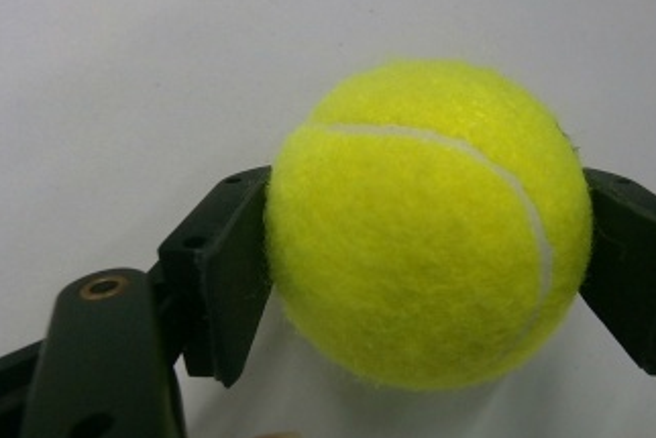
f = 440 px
Q: Checking: how far is the tennis ball located at <426, 214> from my camera right now? Round it.
A: around 3 in
Q: Quick one: is the tennis ball located at <426, 214> under 5 in wide?
A: yes
